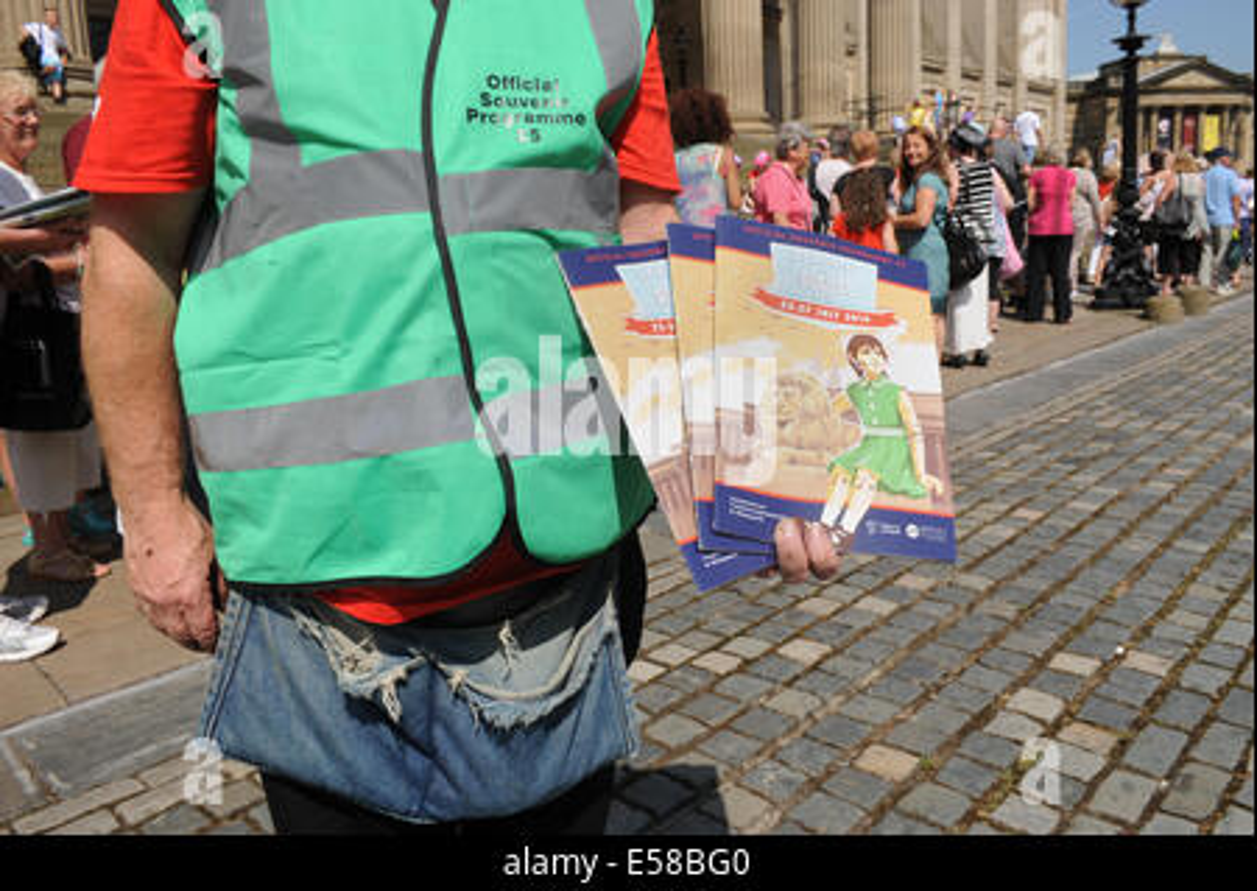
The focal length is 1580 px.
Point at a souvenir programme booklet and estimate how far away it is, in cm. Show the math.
Pixel: (649, 384)
Opposite edges: (604, 249), (713, 587)
Span in pixels = sqrt((713 - 604)^2 + (587 - 249)^2) = 355 px
Physical span: about 30.4 cm
Distance = focal length * physical span / span in pixels = 1580 * 30.4 / 355 = 135.3 cm
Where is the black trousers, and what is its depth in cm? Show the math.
Pixel: (370, 822)
Opposite edges: (272, 814), (610, 811)
Span in pixels = sqrt((610 - 272)^2 + (814 - 811)^2) = 338 px
Physical span: about 31.4 cm
Distance = focal length * physical span / span in pixels = 1580 * 31.4 / 338 = 146.8 cm
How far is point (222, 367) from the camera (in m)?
1.340
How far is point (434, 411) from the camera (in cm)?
132.3
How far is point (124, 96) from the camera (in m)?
1.332
